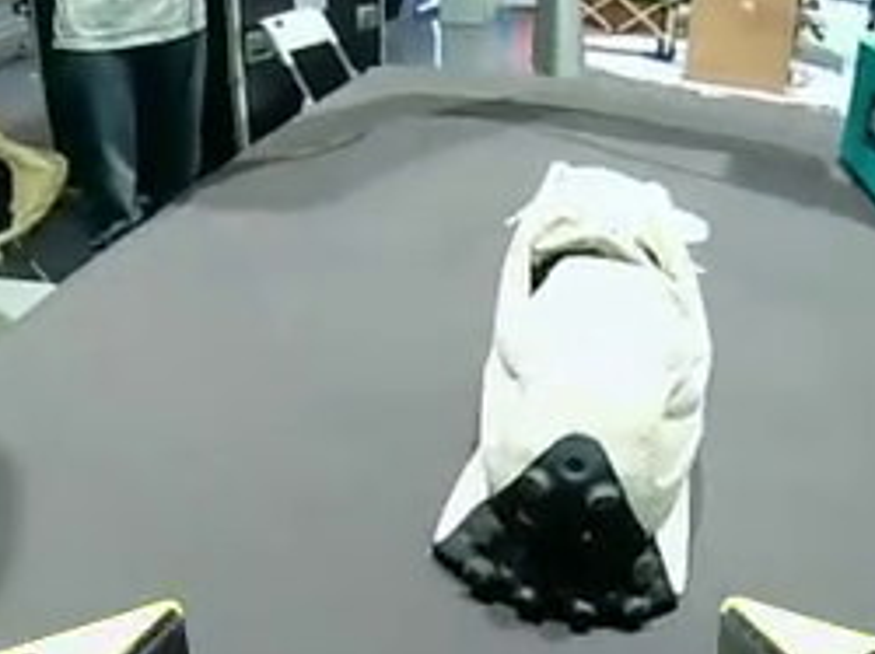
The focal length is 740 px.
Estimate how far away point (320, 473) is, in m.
0.310
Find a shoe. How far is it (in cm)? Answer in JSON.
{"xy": [565, 522], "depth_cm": 21.3}
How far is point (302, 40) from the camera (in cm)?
219.8
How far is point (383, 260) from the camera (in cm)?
48.6
